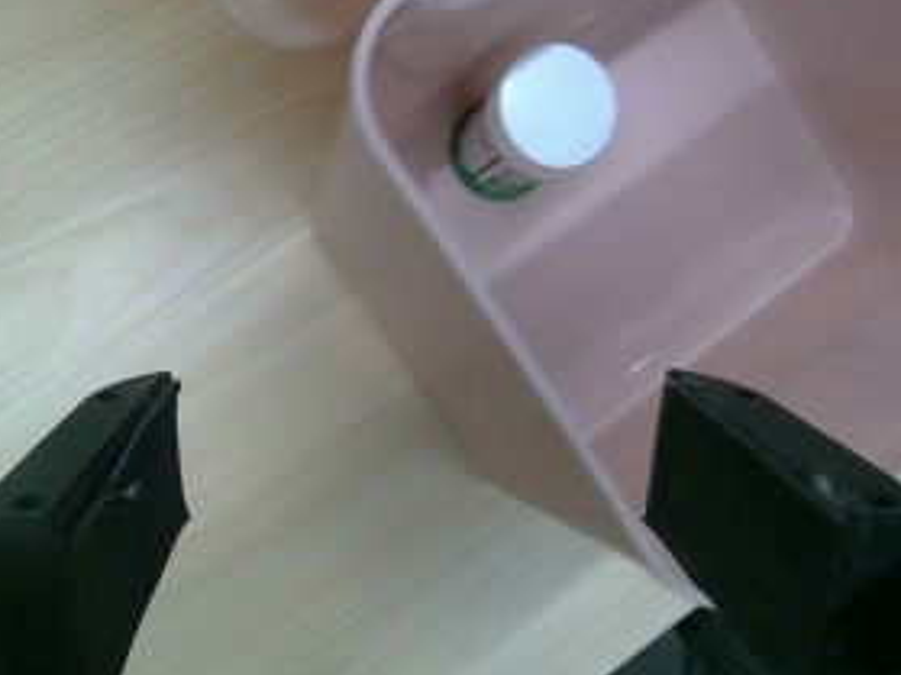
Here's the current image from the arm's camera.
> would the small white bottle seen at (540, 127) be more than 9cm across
No
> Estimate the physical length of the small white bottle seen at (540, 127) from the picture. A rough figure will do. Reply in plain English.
Roughly 6cm.
